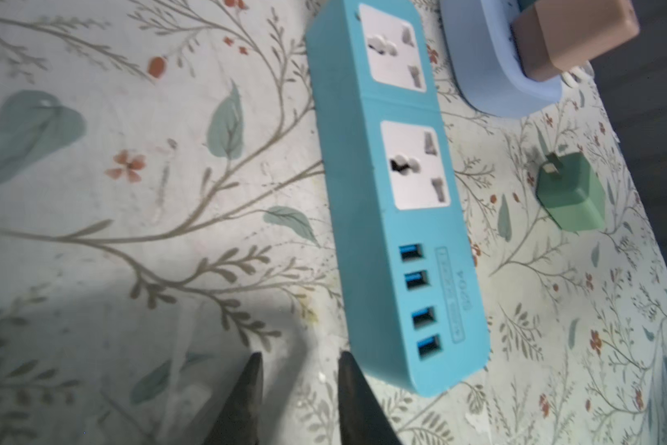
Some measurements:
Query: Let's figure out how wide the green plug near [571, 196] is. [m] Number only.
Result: 0.050
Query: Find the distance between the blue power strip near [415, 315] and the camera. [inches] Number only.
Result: 4.1
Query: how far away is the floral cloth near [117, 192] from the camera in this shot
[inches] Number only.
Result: 3.5
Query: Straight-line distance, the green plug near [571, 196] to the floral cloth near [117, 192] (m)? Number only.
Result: 0.284
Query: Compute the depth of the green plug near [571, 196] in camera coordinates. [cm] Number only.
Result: 20.4
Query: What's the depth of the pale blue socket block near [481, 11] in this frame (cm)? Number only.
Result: 17.7
